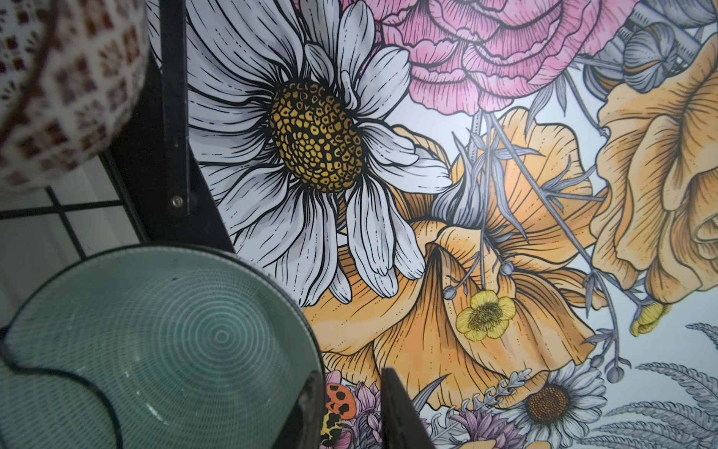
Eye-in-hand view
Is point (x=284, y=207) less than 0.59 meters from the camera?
Yep
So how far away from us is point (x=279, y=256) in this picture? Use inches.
Around 10.5 inches
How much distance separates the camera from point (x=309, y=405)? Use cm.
Around 7.2 centimeters
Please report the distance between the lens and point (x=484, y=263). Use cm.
Around 27.4 centimeters
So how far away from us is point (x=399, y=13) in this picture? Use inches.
Around 9.2 inches
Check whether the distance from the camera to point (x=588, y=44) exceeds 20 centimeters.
Yep
